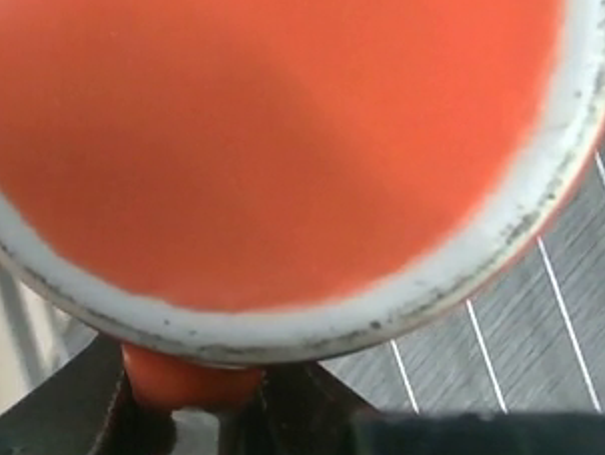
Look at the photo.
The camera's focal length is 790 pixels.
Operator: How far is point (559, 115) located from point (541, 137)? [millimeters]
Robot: 3 mm.
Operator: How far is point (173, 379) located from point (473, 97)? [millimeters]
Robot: 46 mm.
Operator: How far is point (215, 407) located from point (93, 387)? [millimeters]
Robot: 15 mm.
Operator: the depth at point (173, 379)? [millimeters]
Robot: 91 mm.
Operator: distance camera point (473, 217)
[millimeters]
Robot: 77 mm.
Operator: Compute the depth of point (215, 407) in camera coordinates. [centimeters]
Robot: 9.4 cm.
